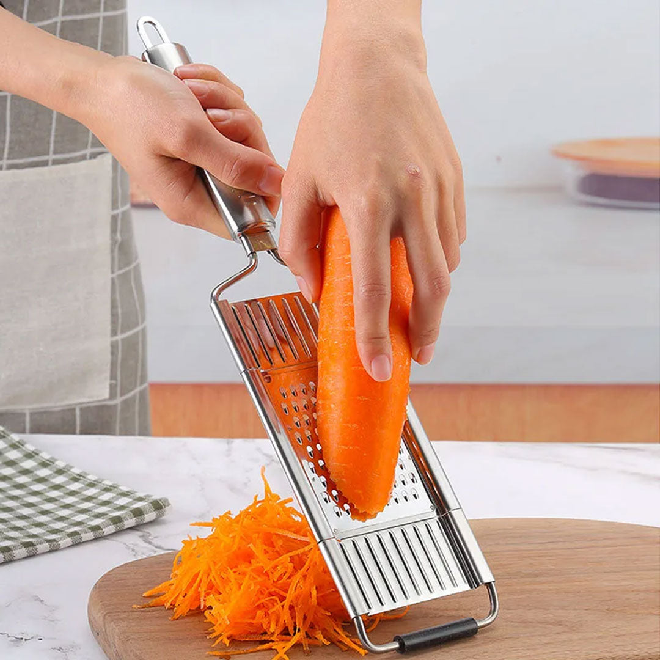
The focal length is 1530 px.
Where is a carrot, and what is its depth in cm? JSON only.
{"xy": [348, 382], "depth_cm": 73.1}
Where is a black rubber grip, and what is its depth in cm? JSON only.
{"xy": [436, 635], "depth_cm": 71.5}
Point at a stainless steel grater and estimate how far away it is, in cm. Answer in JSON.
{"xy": [286, 414], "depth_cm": 74.9}
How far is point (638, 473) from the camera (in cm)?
95.8
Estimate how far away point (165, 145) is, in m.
0.814
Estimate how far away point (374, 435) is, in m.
0.736
